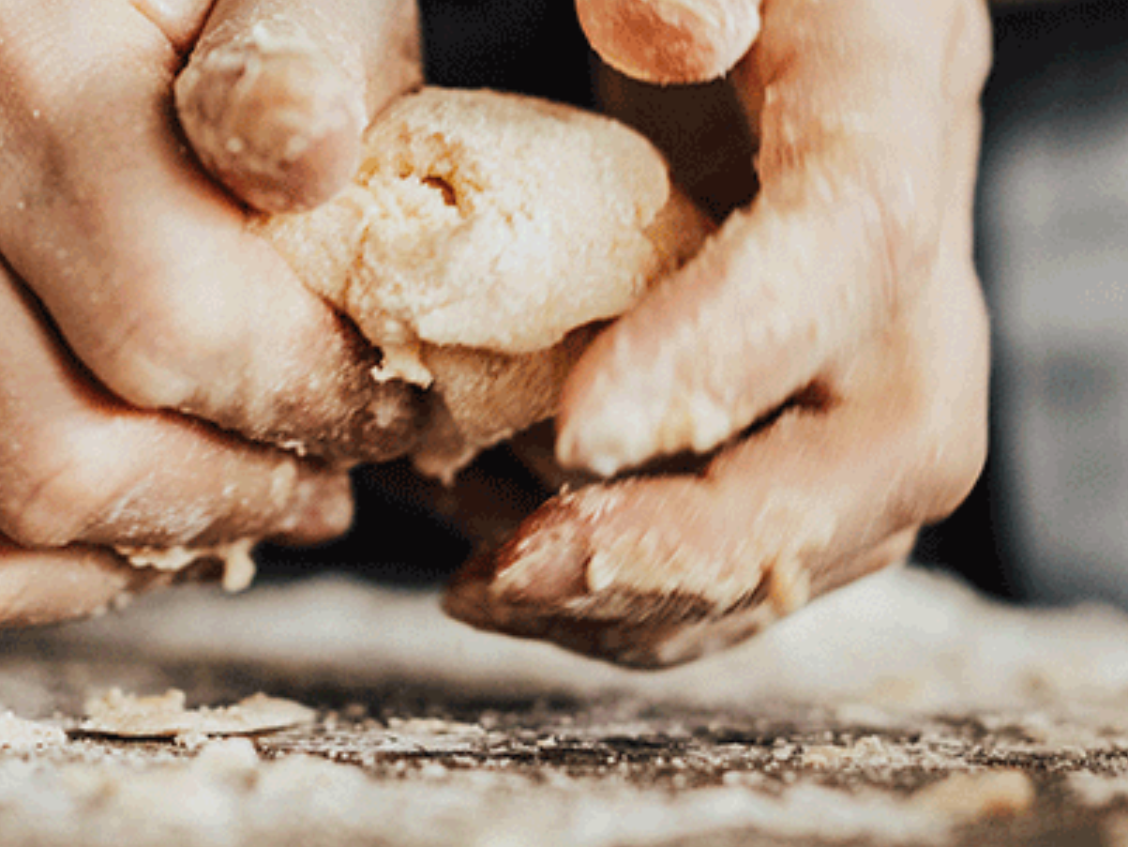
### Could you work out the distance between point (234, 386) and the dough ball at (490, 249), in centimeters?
3.5cm

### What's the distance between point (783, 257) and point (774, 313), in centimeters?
0.7cm

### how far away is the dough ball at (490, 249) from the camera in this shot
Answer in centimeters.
31.1cm

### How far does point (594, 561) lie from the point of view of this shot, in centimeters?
29.8cm

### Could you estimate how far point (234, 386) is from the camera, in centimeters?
30.8cm

